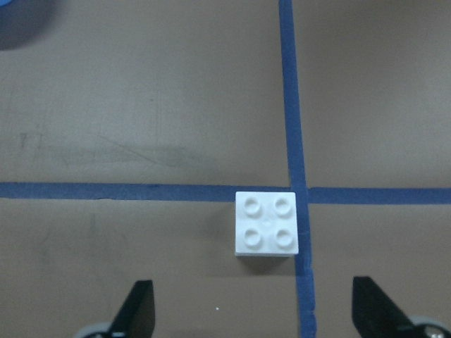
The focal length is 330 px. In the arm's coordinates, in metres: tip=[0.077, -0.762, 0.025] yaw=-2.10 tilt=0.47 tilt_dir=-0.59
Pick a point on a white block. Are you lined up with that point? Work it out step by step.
White block: at (265, 221)
Spot straight below the gripper: (248, 289)
Gap right in the image ≈ 0.009 m
Gap up in the image ≈ 0.033 m
Image right, in the arm's axes = (cos(yaw), sin(yaw)) = (cos(-2.10), sin(-2.10)) = (-0.505, -0.863)
Image up, in the arm's axes = (-sin(yaw), cos(yaw)) = (0.863, -0.505)
Move = gap right × image right + gap up × image up = 0.009 × (-0.505, -0.863) + 0.033 × (0.863, -0.505) = (0.024, -0.024) m
New position = tip + move = (0.077, -0.762) + (0.024, -0.024) = (0.101, -0.786) m
Length of the move = √(0.024² + (-0.024)²) = 0.034 m
Lined up (within 0.02 m)? 0.034 ≥ 0.02, so no
